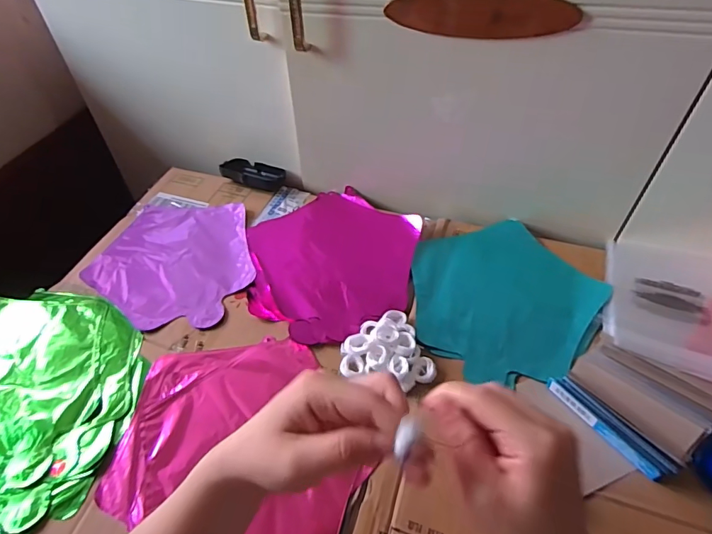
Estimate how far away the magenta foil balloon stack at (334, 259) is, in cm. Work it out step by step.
Endpoints: (246, 239), (420, 239)
Actual span ≈ 23.6 cm
Span in pixels = 420 − 246 = 174 px
Focal length ≈ 460 px
Depth = focal length × actual span ÷ span in pixels = 460 × 23.6 ÷ 174 = 62.4 cm
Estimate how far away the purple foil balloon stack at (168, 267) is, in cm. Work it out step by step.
Endpoints: (80, 272), (255, 272)
Actual span ≈ 24.5 cm
Span in pixels = 255 − 80 = 175 px
Depth = focal length × actual span ÷ span in pixels = 460 × 24.5 ÷ 175 = 64.4 cm
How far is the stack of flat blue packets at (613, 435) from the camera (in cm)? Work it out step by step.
Endpoints: (551, 379), (669, 475)
Actual span ≈ 14.4 cm
Span in pixels = √((669 − 551)² + (475 − 379)²) = 152 px
Depth = focal length × actual span ÷ span in pixels = 460 × 14.4 ÷ 152 = 43.6 cm
